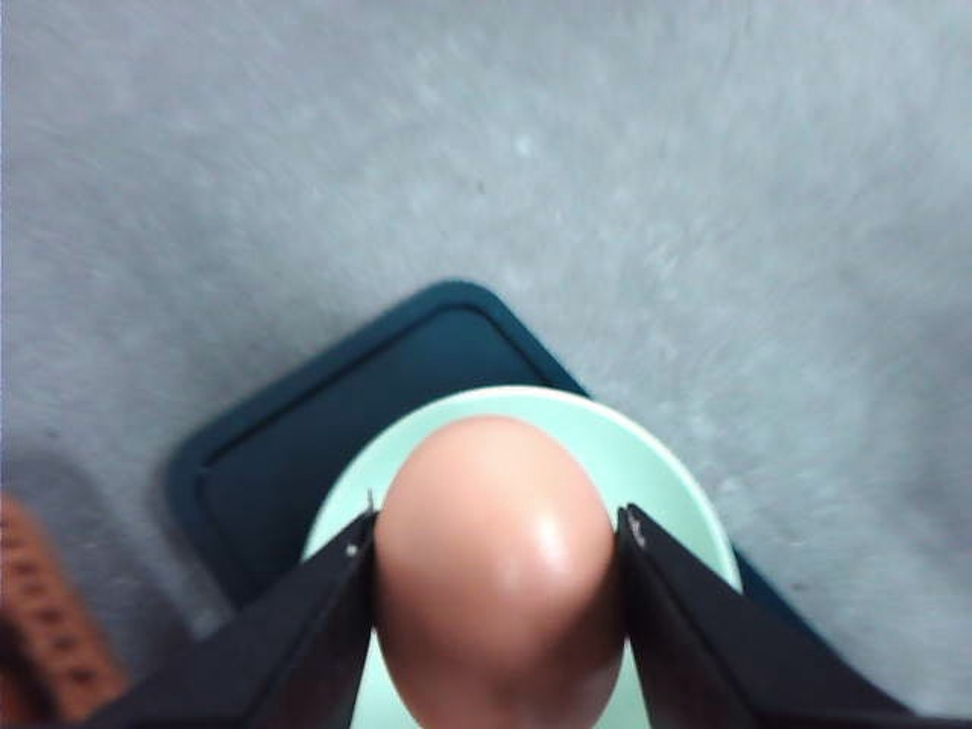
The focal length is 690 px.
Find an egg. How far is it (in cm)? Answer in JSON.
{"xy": [501, 626], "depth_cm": 9.5}
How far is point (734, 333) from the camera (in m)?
0.341
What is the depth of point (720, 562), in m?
0.226
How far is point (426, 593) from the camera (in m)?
0.099
